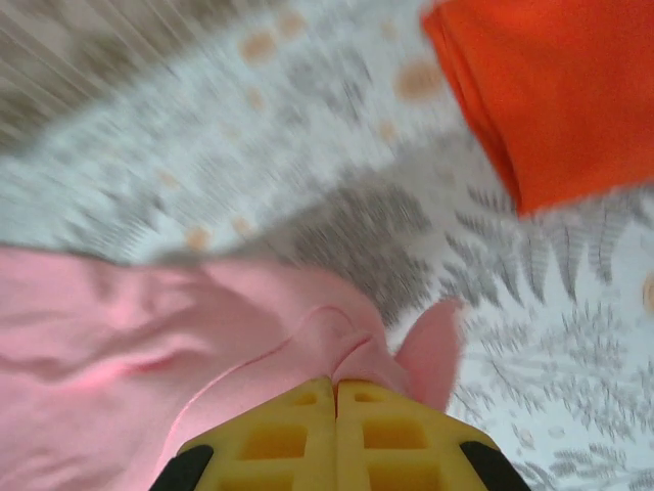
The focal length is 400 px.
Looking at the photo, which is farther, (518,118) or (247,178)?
(247,178)

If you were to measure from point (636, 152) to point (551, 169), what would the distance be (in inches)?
1.94

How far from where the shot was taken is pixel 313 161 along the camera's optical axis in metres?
0.34

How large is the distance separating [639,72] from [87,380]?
471mm

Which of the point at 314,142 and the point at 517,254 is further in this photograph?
the point at 314,142

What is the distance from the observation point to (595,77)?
257 millimetres

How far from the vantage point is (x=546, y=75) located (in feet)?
0.85

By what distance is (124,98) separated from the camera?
45.3cm

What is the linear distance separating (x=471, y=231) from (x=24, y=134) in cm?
55.5

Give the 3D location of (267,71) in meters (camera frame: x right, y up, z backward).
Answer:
(-0.062, 0.172, -0.392)

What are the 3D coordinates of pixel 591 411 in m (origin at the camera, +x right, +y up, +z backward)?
(0.150, -0.096, -0.227)

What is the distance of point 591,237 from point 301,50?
0.30 m

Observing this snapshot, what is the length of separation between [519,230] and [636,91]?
0.11m

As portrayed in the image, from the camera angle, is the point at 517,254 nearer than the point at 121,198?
Yes

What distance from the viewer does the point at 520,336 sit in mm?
250

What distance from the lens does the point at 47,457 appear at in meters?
0.33

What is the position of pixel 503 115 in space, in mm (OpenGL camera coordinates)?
(113, 85, -258)

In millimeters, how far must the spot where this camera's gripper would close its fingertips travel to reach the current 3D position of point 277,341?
195

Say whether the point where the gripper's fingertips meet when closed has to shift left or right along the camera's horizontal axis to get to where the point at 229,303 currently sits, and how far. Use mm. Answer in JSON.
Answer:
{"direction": "left", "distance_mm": 81}

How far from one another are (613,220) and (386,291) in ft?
0.50

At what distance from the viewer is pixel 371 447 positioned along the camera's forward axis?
0.07 metres

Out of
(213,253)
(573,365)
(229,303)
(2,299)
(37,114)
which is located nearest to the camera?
(573,365)

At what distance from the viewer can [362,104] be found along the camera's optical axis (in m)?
0.34

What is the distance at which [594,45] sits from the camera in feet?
0.87

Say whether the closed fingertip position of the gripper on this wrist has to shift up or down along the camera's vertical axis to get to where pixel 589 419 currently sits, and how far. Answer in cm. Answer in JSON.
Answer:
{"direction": "down", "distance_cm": 6.4}

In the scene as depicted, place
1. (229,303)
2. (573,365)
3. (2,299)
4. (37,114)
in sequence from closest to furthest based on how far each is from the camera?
(573,365) → (229,303) → (2,299) → (37,114)

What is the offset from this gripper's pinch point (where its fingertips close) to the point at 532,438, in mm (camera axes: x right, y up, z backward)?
(118, -78, -138)
